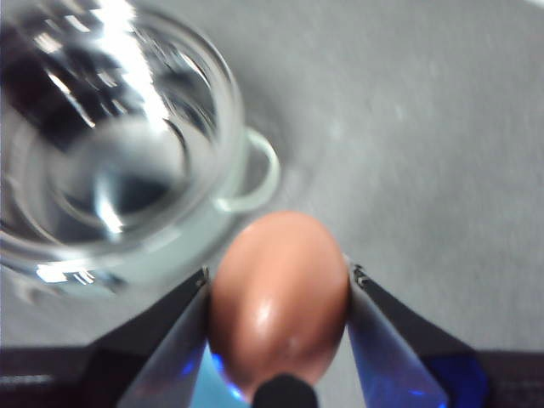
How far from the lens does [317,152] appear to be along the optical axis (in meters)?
0.453

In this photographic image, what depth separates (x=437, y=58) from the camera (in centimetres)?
50.8

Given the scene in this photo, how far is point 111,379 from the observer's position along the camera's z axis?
0.064 metres

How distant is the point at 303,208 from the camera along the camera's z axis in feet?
1.416

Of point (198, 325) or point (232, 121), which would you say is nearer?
point (198, 325)

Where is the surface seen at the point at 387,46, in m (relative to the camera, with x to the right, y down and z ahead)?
(0.143, -0.207, 0.508)

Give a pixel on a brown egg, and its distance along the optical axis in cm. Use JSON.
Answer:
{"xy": [277, 272], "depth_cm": 10.4}

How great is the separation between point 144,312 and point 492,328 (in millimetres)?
422

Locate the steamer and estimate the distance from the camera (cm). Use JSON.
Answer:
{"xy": [110, 161], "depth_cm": 40.8}

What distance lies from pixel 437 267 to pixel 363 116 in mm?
198

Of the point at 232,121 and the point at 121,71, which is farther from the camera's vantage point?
the point at 121,71

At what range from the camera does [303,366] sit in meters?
0.097

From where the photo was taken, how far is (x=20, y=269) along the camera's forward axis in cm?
27.0

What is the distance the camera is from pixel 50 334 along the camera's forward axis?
1.209ft

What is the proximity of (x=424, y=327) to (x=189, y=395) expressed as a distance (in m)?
0.066

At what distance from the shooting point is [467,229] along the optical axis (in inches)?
17.34

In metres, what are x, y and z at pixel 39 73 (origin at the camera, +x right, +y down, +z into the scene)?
(-0.210, -0.114, 0.338)

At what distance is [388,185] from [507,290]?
0.562ft

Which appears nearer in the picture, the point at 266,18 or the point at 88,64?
the point at 88,64
